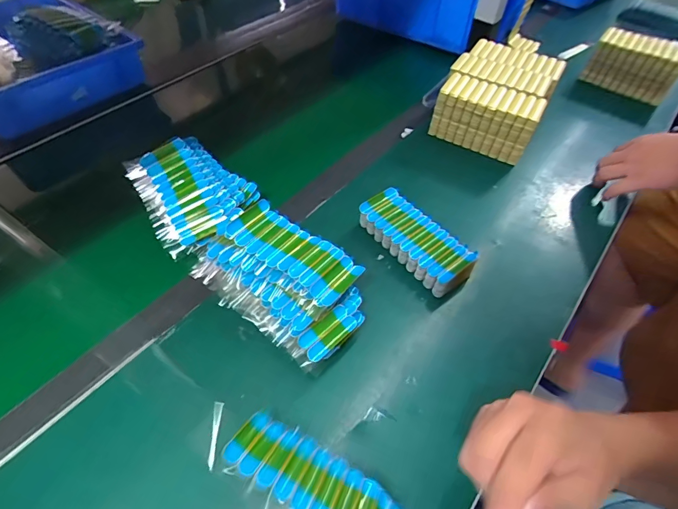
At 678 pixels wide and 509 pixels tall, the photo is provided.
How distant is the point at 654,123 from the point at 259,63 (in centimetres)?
98.5

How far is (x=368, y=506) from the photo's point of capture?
12.40 inches

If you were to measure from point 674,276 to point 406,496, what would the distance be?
26.24 inches

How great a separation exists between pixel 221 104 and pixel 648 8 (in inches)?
48.30

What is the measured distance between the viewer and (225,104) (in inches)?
43.07

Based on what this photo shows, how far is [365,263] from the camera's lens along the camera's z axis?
1.679 ft

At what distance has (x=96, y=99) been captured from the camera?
28.31 inches

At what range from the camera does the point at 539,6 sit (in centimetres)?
105.8

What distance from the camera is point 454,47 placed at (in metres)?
0.851

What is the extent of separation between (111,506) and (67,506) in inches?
1.43

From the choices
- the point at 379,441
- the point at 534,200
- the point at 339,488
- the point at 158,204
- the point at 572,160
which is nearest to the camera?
the point at 339,488

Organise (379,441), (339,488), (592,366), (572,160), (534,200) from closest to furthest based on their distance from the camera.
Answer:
1. (339,488)
2. (379,441)
3. (534,200)
4. (572,160)
5. (592,366)

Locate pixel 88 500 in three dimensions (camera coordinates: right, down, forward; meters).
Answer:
(-0.222, 0.218, 0.347)

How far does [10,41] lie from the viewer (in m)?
0.738

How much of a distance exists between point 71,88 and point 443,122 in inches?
25.44

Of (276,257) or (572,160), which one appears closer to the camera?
(276,257)

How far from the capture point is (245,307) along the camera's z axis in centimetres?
41.7

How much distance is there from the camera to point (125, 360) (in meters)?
0.414

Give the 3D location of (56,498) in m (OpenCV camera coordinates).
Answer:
(-0.249, 0.214, 0.344)

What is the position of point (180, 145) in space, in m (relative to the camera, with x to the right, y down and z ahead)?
(-0.214, -0.146, 0.526)

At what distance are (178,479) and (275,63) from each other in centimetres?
109.3

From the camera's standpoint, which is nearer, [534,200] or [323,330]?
[323,330]
